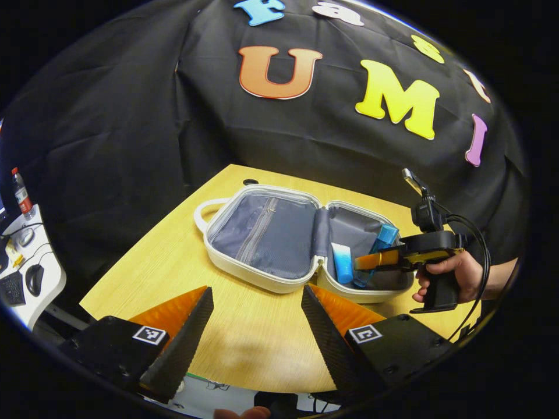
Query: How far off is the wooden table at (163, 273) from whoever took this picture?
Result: ~0.257 m
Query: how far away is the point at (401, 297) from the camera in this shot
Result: ~0.300 m
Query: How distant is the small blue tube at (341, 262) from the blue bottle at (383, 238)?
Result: ~0.101 m
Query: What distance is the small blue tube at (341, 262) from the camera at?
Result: ~0.338 m
